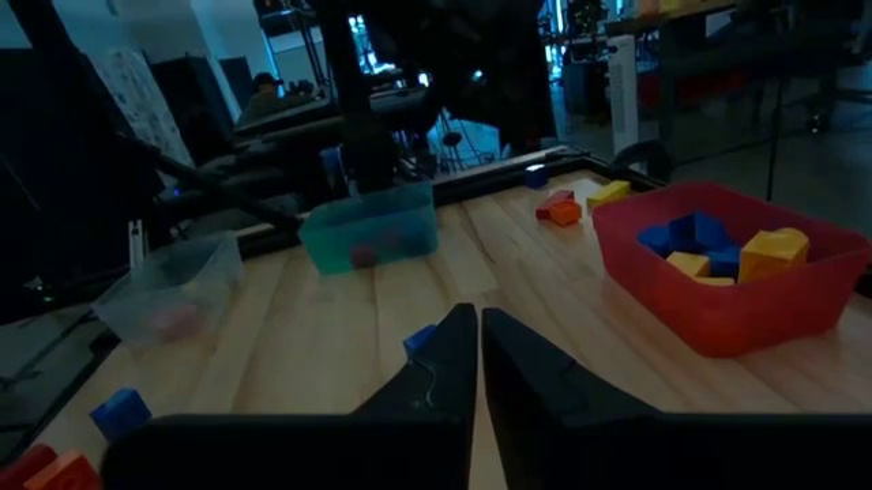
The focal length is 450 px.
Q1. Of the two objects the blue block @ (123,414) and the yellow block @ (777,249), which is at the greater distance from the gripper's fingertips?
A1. the blue block

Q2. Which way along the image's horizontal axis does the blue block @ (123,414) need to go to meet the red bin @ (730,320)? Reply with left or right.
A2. right

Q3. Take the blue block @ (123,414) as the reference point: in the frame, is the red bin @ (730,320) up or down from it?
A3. up

